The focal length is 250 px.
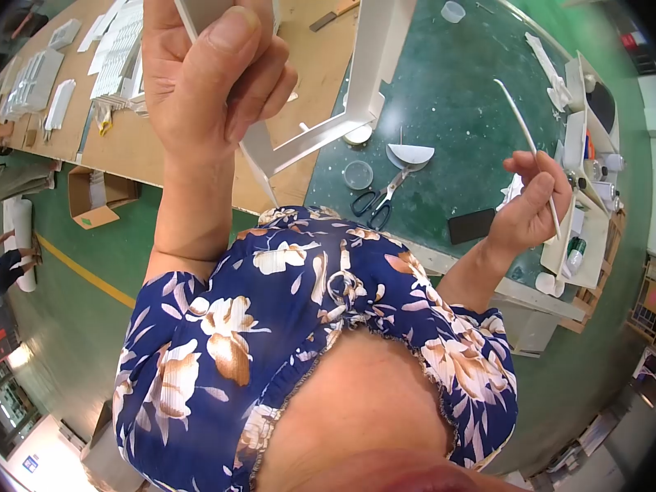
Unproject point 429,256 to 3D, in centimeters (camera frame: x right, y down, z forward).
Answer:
(26.0, 2.5, 60.8)

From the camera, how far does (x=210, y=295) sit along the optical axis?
19.6 cm

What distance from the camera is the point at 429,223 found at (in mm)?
594

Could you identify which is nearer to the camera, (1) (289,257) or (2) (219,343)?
(2) (219,343)

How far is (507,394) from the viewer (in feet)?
0.521

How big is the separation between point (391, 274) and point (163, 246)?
0.233m

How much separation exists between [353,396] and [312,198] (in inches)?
19.46

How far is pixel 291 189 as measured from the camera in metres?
0.574

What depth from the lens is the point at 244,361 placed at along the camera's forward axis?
0.144 meters

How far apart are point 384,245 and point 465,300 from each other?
5.93 inches

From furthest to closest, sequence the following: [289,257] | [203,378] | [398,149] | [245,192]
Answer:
[245,192] → [398,149] → [289,257] → [203,378]

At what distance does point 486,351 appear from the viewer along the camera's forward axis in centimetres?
20.7

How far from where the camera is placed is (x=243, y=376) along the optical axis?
13.6 cm

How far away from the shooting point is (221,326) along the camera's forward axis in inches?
6.44

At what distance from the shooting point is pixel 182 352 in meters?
0.142

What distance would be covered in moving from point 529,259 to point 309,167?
745 mm

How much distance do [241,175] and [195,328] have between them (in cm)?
49.1

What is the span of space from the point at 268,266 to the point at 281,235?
5.3 cm

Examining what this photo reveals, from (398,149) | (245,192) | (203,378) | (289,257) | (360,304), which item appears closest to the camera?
(203,378)

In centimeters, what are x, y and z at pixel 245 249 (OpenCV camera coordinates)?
(-7.5, 0.3, 22.4)

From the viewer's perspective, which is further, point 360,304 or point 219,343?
point 360,304

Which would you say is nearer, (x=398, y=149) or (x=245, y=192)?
(x=398, y=149)

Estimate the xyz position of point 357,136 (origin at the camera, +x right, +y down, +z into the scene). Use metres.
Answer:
(0.069, -0.245, 0.525)
